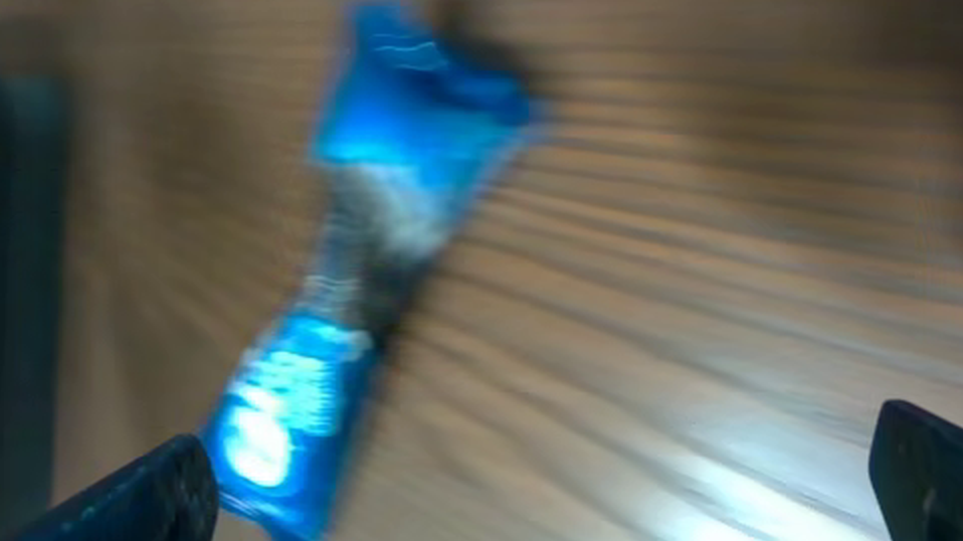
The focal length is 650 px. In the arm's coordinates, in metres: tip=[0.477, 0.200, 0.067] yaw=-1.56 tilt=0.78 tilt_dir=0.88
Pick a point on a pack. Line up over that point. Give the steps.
Pack: at (358, 280)
Going straight down, the gripper lands at: (715, 394)
Gap right in the image ≈ -0.090 m
Gap up in the image ≈ 0.026 m
Image right, in the arm's axes = (cos(yaw), sin(yaw)) = (cos(-1.56), sin(-1.56)) = (0.011, -1.000)
Image up, in the arm's axes = (-sin(yaw), cos(yaw)) = (1.000, 0.011)
Move = gap right × image right + gap up × image up = -0.090 × (0.011, -1.000) + 0.026 × (1.000, 0.011) = (0.025, 0.090) m
Goal = tip + move = (0.477, 0.200) + (0.025, 0.090) = (0.502, 0.290) m
Length of the move = √(0.025² + 0.090²) = 0.093 m
Already lined up (within 0.02 m)? 0.093 ≥ 0.02, so no
